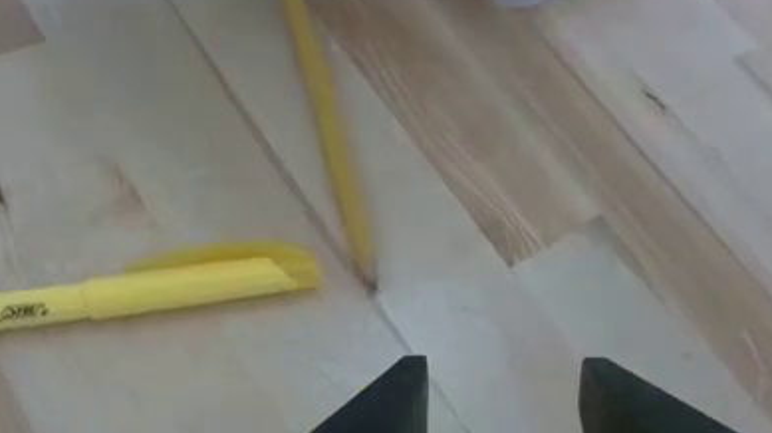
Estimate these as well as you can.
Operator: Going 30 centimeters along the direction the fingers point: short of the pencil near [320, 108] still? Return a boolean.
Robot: false
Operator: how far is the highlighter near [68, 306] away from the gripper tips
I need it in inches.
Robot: about 5.1 inches
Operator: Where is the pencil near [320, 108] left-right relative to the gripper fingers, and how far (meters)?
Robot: 0.053 meters left
